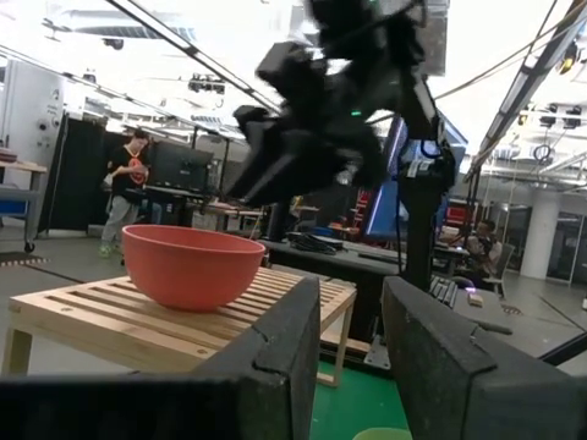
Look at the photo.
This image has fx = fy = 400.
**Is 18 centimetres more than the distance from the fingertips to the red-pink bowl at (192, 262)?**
nope

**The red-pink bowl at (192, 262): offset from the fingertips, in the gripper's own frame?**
12.3 centimetres left, 10.0 centimetres down, 22.9 centimetres forward

